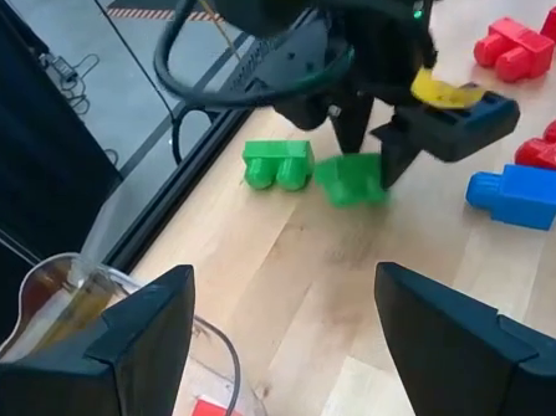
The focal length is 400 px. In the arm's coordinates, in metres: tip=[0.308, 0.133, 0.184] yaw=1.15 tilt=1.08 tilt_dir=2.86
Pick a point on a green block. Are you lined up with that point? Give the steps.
Green block: pixel (279, 159)
Spot straight below the gripper: below the image
Error right in the image ~ -0.021 m
Error up in the image ~ 0.230 m
Image right, in the arm's axes = (cos(yaw), sin(yaw)) = (cos(1.15), sin(1.15)) = (0.408, 0.913)
Image up, in the arm's axes = (-sin(yaw), cos(yaw)) = (-0.913, 0.408)
Move = error right * image right + error up * image up = -0.021 * (0.408, 0.913) + 0.230 * (-0.913, 0.408) = (-0.219, 0.075) m
Goal = tip + move = (0.308, 0.133) + (-0.219, 0.075) = (0.089, 0.208) m
Length of the move = sqrt((-0.219)**2 + 0.075**2) = 0.231 m
Lined up (within 0.02 m)? 0.231 >= 0.02, so no
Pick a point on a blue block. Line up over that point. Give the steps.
Blue block: pixel (520, 194)
Spot straight below the gripper: below the image
Error right in the image ~ 0.150 m
Error up in the image ~ 0.142 m
Image right, in the arm's axes = (cos(yaw), sin(yaw)) = (cos(1.15), sin(1.15)) = (0.408, 0.913)
Image up, in the arm's axes = (-sin(yaw), cos(yaw)) = (-0.913, 0.408)
Move = error right * image right + error up * image up = 0.150 * (0.408, 0.913) + 0.142 * (-0.913, 0.408) = (-0.068, 0.195) m
Goal = tip + move = (0.308, 0.133) + (-0.068, 0.195) = (0.240, 0.328) m
Length of the move = sqrt((-0.068)**2 + 0.195**2) = 0.207 m
Already lined up (within 0.02 m)? 0.207 >= 0.02, so no
